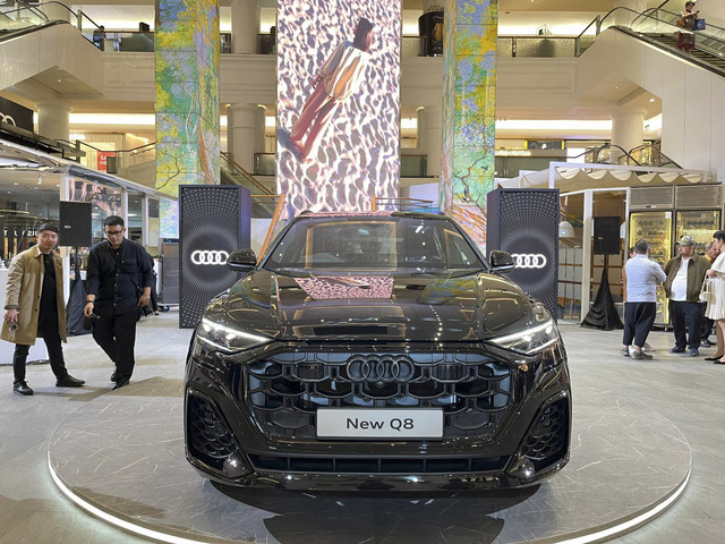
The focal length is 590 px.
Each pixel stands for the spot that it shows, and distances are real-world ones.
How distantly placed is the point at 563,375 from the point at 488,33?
12993mm

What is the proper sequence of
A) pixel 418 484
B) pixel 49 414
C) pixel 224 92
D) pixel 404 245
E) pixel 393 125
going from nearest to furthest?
pixel 418 484, pixel 404 245, pixel 49 414, pixel 393 125, pixel 224 92

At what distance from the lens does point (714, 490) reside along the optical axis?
2.87 m

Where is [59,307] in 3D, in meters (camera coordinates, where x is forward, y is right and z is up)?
(4.81, -2.48, -0.29)

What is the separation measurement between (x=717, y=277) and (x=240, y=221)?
18.3ft

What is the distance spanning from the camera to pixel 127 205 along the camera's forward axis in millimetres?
10508

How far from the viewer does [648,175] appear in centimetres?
1060

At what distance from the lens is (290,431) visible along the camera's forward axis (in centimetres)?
202

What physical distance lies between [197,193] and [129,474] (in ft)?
15.9

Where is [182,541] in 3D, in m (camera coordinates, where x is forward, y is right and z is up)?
(2.29, -0.70, -1.05)

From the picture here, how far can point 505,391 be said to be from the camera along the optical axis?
6.70 ft

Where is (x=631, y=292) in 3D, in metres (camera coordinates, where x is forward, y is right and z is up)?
(6.74, 3.09, -0.24)

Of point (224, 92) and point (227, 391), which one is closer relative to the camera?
point (227, 391)

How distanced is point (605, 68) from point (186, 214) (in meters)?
15.8

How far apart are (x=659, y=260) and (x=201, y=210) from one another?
7.64 m

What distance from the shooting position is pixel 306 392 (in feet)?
6.62

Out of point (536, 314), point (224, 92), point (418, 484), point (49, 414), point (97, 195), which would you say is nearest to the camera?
point (418, 484)

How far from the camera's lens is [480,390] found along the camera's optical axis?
2033 mm

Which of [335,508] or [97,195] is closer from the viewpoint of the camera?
[335,508]

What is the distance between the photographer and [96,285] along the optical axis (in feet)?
15.4

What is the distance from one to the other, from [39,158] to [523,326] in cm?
690

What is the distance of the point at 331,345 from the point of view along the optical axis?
2029 millimetres

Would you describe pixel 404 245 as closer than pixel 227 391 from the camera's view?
No
